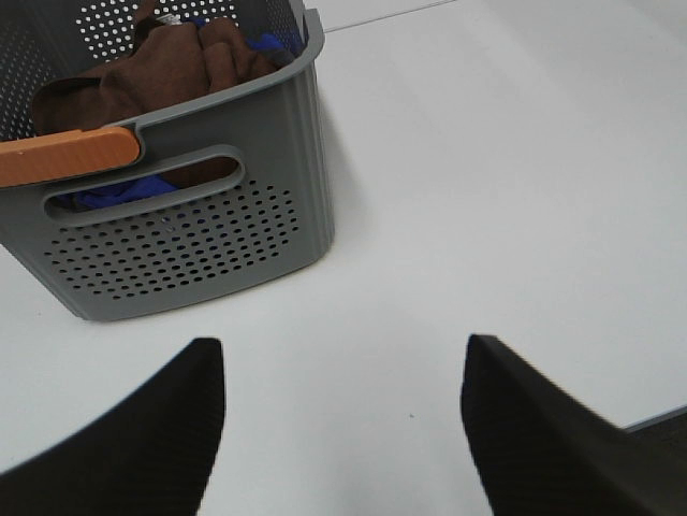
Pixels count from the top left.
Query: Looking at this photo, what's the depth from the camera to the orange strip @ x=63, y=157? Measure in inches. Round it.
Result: about 11in
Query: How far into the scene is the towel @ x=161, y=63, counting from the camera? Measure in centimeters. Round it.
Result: about 42cm
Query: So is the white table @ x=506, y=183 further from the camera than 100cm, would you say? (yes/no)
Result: no
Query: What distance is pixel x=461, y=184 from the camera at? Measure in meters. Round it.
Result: about 0.50m
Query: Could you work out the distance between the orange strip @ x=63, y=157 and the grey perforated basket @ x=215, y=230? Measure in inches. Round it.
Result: about 4in
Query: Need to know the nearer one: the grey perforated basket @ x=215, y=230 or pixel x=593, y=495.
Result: pixel x=593, y=495
